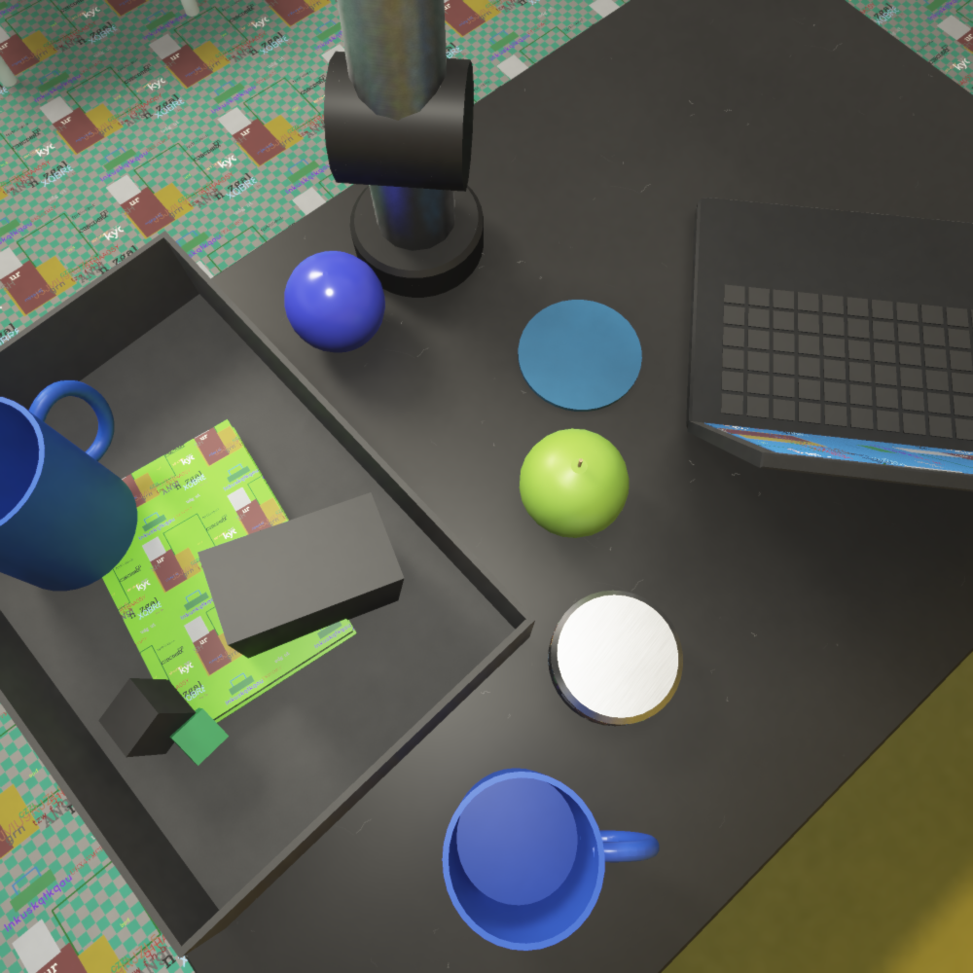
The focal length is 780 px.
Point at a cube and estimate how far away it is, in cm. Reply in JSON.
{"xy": [198, 737], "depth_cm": 47.7}
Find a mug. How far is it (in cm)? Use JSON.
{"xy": [62, 497], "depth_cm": 45.5}
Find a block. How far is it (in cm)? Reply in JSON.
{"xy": [302, 575], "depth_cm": 45.2}
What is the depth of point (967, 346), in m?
0.591
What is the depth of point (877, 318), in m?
0.601
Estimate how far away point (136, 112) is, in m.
1.484
